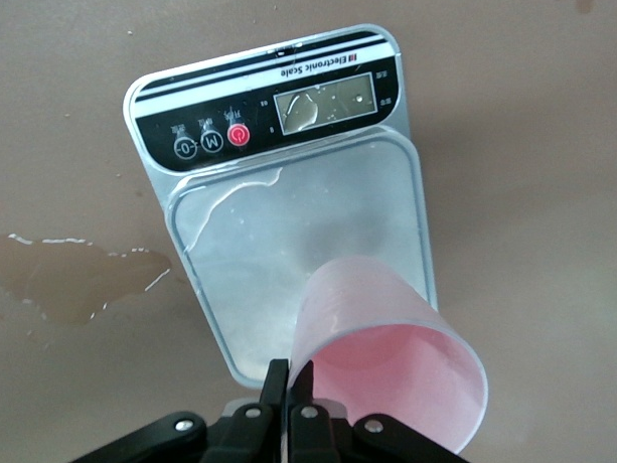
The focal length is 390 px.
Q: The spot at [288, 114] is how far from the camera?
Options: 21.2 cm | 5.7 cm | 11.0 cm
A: 21.2 cm
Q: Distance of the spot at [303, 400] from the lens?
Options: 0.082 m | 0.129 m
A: 0.129 m
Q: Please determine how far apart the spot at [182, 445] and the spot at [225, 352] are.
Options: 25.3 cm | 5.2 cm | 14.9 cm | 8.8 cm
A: 14.9 cm
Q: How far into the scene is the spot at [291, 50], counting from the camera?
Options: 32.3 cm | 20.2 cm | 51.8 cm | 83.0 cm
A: 20.2 cm
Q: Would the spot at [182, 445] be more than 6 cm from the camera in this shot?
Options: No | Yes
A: Yes
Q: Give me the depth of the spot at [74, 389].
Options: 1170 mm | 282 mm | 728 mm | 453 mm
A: 282 mm
